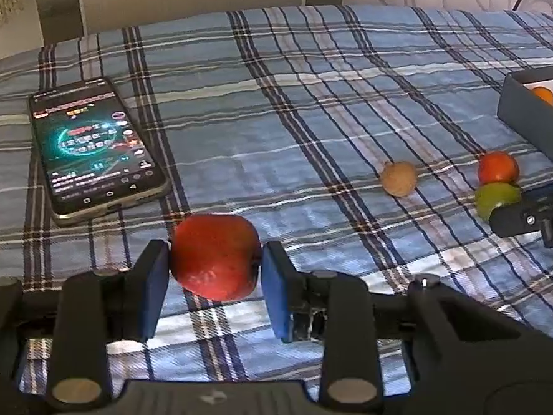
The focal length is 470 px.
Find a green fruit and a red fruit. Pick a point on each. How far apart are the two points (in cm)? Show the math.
Green fruit: pixel (492, 195), depth ≈ 26.5 cm
Red fruit: pixel (215, 257), depth ≈ 14.5 cm
Offset across the image ≈ 18.1 cm
Depth offset = 26.5 - 14.5 = 12.0 cm
Distance = √(offset across the image² + depth offset²) = √(18.1² + 12.0²) = 21.7 cm
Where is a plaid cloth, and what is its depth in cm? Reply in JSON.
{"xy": [274, 116], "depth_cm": 37.2}
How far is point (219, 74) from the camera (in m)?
0.426
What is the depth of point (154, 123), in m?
0.370
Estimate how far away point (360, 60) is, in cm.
45.4
